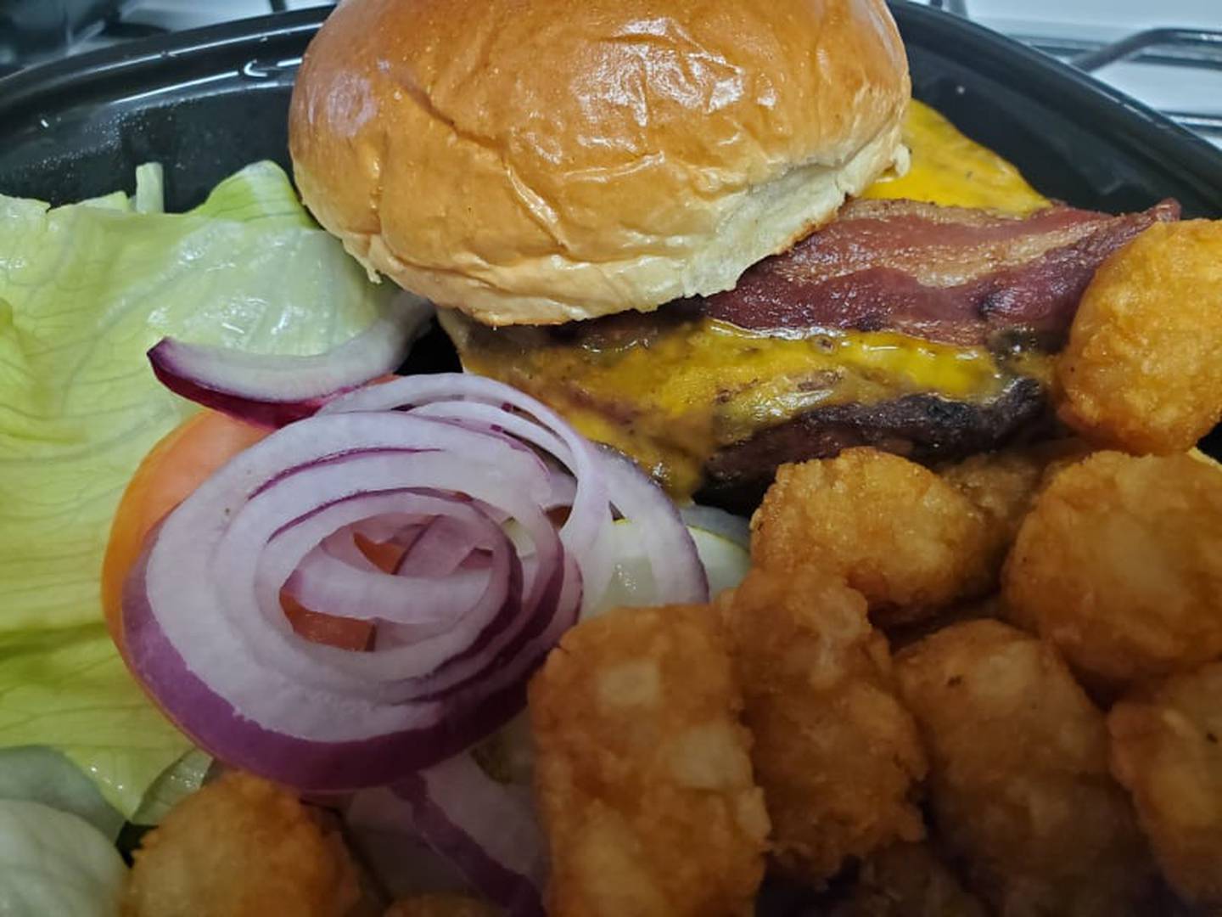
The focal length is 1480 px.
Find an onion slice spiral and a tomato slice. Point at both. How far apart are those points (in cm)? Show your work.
Onion slice spiral: at (417, 614), depth ≈ 18.1 cm
Tomato slice: at (170, 491), depth ≈ 19.9 cm
Difference in the image plane ≈ 3.8 cm
Depth difference = 19.9 − 18.1 = 1.8 cm
Total distance = √(difference in the image plane² + depth difference²) = √(3.8² + 1.8²) = 4.2 cm
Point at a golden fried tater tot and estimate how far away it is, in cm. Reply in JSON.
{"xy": [821, 722], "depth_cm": 15.6}
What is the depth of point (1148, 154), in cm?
23.1
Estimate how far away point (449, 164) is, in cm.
18.4
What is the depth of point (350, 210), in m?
0.197
